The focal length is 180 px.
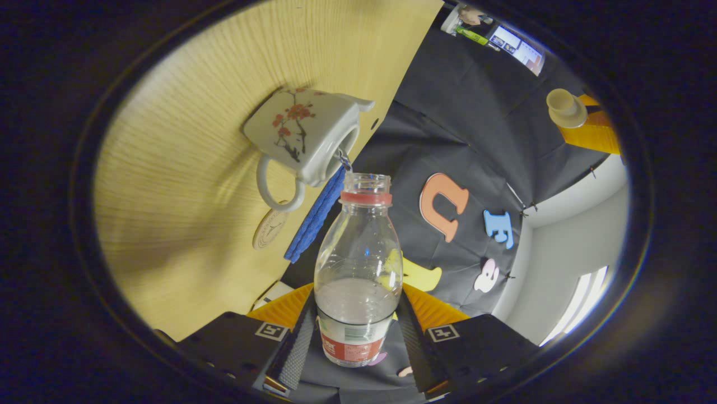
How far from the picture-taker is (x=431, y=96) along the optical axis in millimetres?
660

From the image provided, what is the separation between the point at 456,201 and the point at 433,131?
1.382ft

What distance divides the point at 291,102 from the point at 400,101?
0.86m

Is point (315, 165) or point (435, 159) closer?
point (315, 165)

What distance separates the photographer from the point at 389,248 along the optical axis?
0.343 ft

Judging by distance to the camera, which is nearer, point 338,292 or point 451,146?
point 338,292

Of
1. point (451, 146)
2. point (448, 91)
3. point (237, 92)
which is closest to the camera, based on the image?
point (237, 92)

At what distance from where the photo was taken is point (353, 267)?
0.10 meters

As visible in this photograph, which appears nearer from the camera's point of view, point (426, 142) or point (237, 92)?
point (237, 92)

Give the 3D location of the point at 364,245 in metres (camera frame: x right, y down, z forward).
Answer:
(0.002, 0.025, 0.100)

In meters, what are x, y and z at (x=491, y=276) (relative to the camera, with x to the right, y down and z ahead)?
(0.804, 0.483, 0.809)

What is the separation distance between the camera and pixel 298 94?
0.364 feet

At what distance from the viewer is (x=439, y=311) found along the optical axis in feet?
0.28

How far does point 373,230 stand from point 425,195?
71.2 centimetres

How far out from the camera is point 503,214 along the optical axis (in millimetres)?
922

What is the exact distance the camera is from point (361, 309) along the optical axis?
9.3 centimetres

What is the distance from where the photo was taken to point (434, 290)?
0.69 metres

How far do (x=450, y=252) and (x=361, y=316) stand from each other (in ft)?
2.62

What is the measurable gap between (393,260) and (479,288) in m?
1.06

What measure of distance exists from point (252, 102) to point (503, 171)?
46.59 inches

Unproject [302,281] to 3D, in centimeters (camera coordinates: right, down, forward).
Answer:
(-21.3, 31.7, 59.4)

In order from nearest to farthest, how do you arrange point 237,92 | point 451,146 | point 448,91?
point 237,92 → point 448,91 → point 451,146

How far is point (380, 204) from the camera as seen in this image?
0.10 meters
